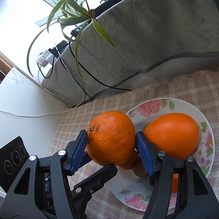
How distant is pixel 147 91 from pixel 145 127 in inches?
4.04

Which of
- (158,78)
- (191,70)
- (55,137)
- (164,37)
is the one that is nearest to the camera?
(164,37)

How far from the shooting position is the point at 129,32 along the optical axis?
15.6 cm

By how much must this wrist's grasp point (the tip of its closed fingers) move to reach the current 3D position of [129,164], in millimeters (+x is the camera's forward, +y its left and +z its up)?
(7, -27, -50)

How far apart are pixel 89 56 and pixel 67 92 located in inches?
9.19

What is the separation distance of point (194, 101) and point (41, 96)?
58.6 centimetres

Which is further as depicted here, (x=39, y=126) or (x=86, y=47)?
(x=39, y=126)

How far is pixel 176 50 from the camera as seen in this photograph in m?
0.15

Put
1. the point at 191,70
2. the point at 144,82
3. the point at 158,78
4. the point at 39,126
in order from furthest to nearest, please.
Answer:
the point at 39,126 > the point at 144,82 > the point at 158,78 > the point at 191,70

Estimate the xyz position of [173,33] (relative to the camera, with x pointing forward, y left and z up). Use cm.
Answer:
(12.4, -11.7, 13.8)

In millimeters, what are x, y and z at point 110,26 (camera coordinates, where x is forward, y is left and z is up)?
(153, -1, 160)

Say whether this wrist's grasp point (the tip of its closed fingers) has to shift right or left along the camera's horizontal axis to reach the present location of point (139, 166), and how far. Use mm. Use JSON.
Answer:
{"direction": "right", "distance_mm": 40}

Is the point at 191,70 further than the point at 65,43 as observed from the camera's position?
No

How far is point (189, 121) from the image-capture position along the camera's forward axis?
8.8cm

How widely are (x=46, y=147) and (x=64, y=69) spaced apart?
1.267 feet

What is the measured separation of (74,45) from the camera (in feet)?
0.68

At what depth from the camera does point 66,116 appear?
485 millimetres

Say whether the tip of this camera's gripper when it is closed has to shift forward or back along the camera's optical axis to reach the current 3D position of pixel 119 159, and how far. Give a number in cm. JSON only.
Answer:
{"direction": "back", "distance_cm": 2.8}

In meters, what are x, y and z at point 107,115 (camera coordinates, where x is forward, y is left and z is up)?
(0.124, 0.003, -0.007)

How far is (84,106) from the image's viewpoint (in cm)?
39.5

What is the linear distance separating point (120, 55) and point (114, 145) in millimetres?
194

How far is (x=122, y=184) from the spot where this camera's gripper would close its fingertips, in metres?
0.09

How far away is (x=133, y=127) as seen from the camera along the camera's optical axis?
0.386ft

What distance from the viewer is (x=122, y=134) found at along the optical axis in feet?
0.35

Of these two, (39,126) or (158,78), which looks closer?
(158,78)

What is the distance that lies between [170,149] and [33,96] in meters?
0.55

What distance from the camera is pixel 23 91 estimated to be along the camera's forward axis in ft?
1.20
